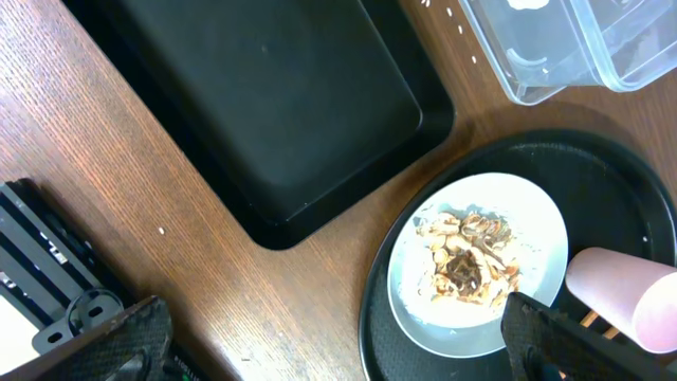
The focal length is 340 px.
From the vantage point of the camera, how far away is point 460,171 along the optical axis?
0.318 m

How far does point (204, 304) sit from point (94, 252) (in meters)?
0.099

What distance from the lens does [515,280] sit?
0.350m

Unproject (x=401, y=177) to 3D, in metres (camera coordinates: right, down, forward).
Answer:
(0.056, -0.013, 0.317)

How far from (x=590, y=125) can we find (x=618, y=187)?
76 millimetres

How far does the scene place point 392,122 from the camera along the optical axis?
0.303 m

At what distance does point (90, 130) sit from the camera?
26.2 cm

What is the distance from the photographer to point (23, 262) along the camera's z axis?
10.01 inches

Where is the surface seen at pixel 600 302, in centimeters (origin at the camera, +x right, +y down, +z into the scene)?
(24.8, 10.6, 32.4)

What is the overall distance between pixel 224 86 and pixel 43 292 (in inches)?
8.22

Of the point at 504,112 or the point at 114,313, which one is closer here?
the point at 114,313

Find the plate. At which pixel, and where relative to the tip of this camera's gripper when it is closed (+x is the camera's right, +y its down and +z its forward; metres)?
(424,316), offset (0.086, 0.092, 0.247)

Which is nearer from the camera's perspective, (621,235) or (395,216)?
(395,216)

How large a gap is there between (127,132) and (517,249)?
368 mm

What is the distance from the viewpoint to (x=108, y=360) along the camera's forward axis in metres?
0.070

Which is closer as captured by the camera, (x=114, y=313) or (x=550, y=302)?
(x=114, y=313)

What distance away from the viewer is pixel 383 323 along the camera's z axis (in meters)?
0.336

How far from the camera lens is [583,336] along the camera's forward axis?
0.068 metres

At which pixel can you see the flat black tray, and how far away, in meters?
[264, 106], 0.281 meters
